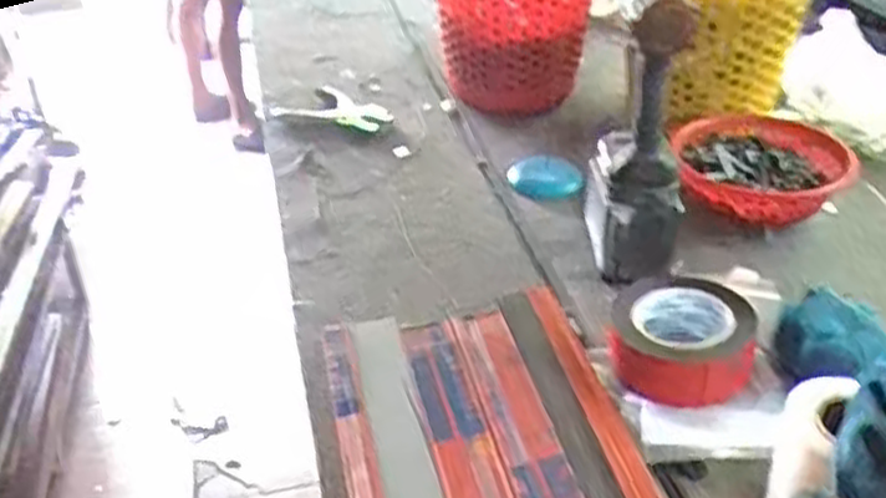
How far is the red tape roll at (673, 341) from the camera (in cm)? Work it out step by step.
Edges: (607, 341), (757, 341)
Real size ≈ 13.0 cm
Size in the image = 757 − 607 = 150 px
Focal length ≈ 920 px
Distance = focal length × real size ÷ size in the image = 920 × 13.0 ÷ 150 = 79.7 cm
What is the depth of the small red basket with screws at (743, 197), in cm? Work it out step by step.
Edges: (669, 138), (859, 176)
Real size ≈ 22.2 cm
Size in the image = √((859 − 669)² + (176 − 138)²) = 194 px
Distance = focal length × real size ÷ size in the image = 920 × 22.2 ÷ 194 = 105.3 cm
